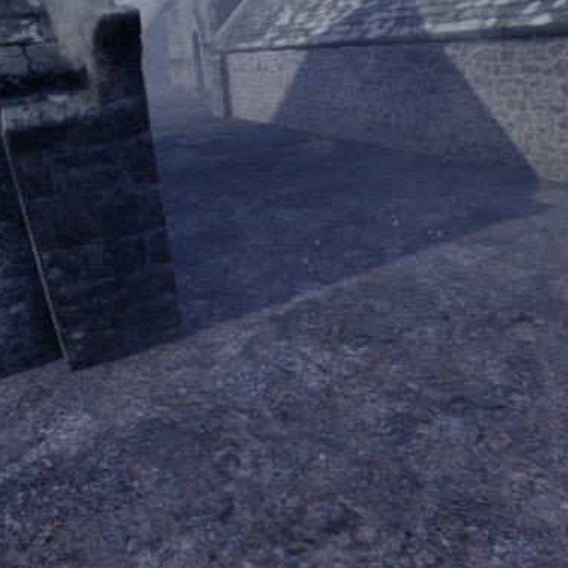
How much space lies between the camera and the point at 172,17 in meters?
33.3

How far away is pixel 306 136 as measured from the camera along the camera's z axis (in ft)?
53.4

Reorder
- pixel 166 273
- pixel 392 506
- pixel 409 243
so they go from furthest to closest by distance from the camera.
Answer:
pixel 409 243 > pixel 166 273 > pixel 392 506

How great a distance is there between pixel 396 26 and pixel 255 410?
11741 millimetres

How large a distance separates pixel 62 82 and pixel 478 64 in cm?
966

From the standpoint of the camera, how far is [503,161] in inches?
430

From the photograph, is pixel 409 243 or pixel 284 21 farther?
pixel 284 21

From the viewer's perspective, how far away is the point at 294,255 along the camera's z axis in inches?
290

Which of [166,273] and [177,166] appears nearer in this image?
[166,273]

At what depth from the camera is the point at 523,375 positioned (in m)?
4.62

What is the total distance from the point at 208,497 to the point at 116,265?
2374 millimetres

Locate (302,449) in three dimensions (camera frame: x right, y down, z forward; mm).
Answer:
(133, 1308, 3917)

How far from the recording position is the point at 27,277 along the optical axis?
4686 millimetres

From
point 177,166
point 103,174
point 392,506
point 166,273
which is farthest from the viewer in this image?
point 177,166

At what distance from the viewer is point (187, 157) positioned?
14.4 metres

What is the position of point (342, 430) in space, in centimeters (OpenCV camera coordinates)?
(48, 120, 409)

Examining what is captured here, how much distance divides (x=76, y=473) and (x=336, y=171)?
376 inches

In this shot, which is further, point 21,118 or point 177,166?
point 177,166

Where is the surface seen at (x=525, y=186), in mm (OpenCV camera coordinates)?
(4792, -1989, 9834)

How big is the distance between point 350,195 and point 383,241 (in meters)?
2.60

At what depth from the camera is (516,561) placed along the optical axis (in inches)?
121

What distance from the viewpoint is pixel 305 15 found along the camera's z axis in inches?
655

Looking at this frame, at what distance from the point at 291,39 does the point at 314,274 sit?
12750 mm
